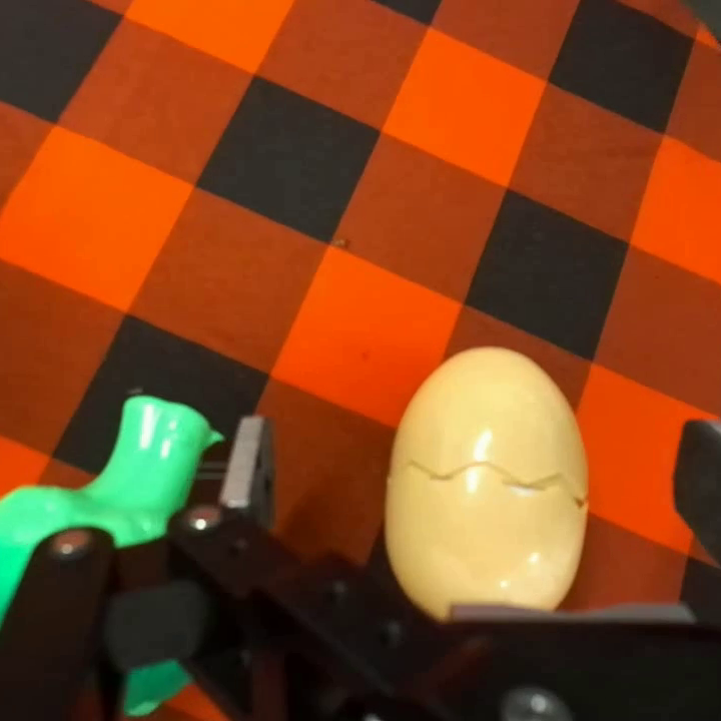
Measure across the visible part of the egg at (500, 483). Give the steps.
True size ≈ 4.4 cm
Opposite edges: (387, 483), (588, 483)
Apparent size = 588 - 387 = 201 px
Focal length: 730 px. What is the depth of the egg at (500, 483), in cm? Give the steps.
Distance from the camera = focal length · true size / apparent size = 730 · 4.4 / 201 = 16.0 cm
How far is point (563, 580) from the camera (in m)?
0.155
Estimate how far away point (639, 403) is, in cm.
21.3
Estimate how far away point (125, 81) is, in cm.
21.2
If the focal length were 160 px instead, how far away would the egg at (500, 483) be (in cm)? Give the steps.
Distance from the camera = focal length · true size / apparent size = 160 · 4.4 / 201 = 3.5 cm
